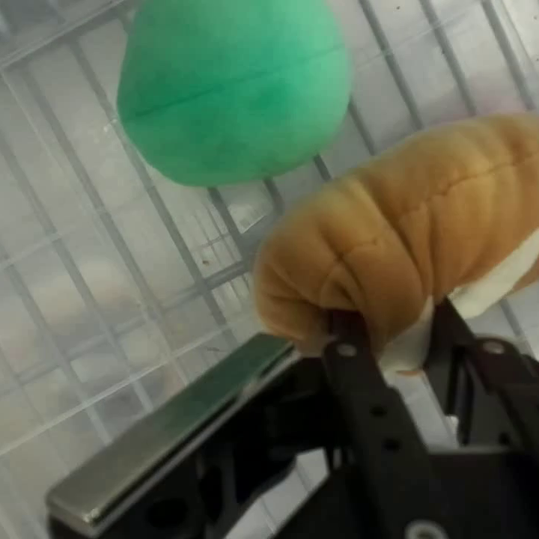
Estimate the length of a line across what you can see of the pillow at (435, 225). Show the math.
Physical size: about 5.6 cm
Edge pixels: (381, 154), (495, 304)
Apparent size = sqrt((495 - 381)^2 + (304 - 154)^2) = 188 px
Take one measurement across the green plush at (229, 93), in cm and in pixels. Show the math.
Physical size: about 6.6 cm
Edge pixels: (117, 93), (350, 93)
Apparent size = 350 - 117 = 233 px
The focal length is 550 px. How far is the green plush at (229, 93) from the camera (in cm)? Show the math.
Depth = focal length * physical size / apparent size = 550 * 6.6 / 233 = 15.6 cm
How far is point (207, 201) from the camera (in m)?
0.200
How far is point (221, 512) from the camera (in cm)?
8.6
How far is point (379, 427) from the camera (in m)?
0.095
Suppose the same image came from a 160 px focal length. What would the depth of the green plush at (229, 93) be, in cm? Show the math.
Depth = focal length * physical size / apparent size = 160 * 6.6 / 233 = 4.5 cm
